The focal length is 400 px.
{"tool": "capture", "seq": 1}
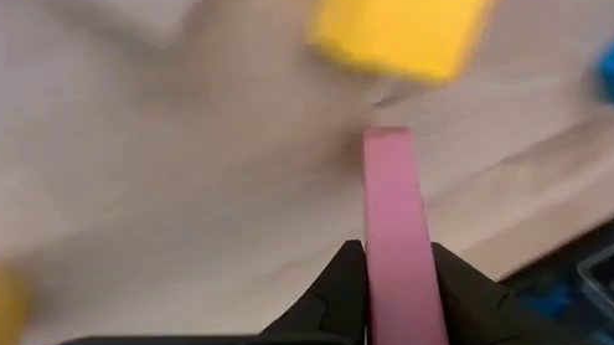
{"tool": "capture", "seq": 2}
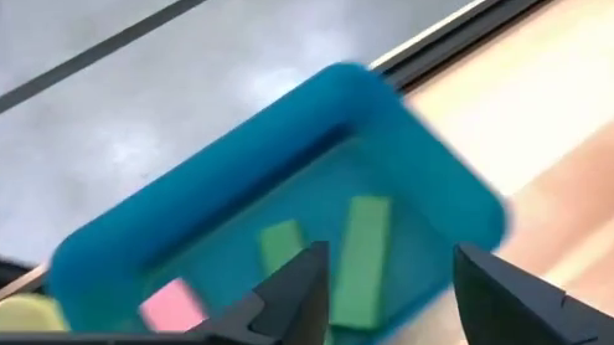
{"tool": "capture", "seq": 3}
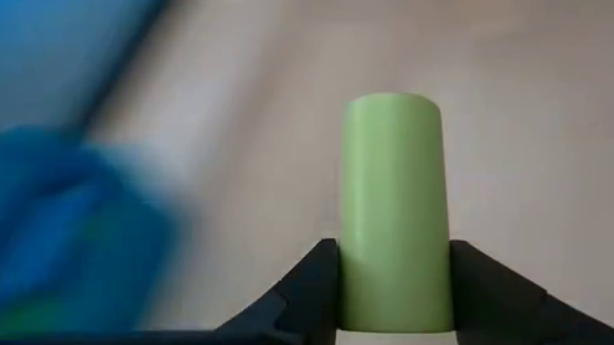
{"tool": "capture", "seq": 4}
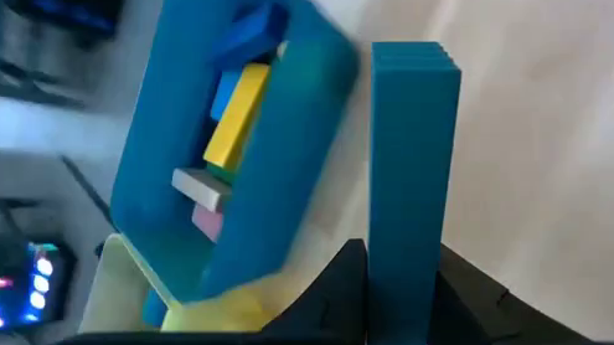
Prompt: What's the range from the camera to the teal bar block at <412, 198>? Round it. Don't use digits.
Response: seven centimetres

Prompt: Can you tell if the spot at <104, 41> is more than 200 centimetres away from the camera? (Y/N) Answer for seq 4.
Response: Y

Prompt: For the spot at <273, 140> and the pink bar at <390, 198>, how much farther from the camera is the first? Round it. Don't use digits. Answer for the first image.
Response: three centimetres

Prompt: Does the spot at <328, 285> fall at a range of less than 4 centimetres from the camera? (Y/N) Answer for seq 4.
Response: N

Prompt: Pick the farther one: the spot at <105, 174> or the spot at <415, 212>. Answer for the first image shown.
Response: the spot at <105, 174>

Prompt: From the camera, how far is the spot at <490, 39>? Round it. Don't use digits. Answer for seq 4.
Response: twenty centimetres

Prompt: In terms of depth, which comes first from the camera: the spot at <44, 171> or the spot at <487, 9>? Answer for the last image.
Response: the spot at <487, 9>

